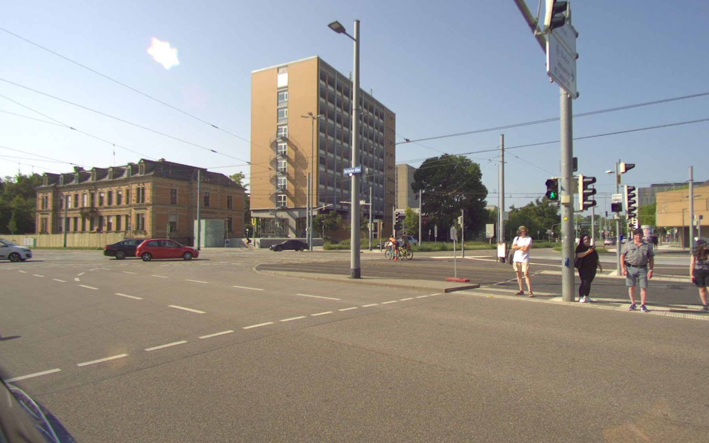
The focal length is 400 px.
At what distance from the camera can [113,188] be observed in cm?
6820

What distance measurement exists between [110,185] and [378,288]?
7142 centimetres

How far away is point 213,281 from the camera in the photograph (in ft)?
46.3

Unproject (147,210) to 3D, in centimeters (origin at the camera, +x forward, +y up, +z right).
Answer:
(6251, 174, -3255)

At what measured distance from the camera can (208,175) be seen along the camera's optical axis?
75186 mm

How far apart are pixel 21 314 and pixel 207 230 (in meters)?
55.3

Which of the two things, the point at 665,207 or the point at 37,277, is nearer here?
the point at 37,277

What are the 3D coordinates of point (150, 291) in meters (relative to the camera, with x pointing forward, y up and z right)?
(10.70, -1.84, -5.49)

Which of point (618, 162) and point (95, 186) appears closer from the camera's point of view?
point (618, 162)

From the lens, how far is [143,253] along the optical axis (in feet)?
85.3

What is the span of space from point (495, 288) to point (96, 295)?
1114 centimetres

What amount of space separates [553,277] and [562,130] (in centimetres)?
828

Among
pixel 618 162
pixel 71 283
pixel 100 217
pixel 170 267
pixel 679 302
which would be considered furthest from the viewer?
pixel 100 217

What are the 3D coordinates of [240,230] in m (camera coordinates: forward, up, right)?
(78.78, -1.71, -22.58)

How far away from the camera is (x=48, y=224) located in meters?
76.5

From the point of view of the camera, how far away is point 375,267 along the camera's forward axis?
2172 centimetres

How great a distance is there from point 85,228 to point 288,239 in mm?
36366

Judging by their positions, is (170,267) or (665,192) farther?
(665,192)

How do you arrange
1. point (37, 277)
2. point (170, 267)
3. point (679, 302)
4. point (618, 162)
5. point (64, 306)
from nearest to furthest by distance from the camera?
point (64, 306)
point (679, 302)
point (37, 277)
point (618, 162)
point (170, 267)

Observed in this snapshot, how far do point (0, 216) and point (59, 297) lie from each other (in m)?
95.5

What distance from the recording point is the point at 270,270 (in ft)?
65.2

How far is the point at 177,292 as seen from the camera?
10.6 m

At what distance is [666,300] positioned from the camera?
32.6ft
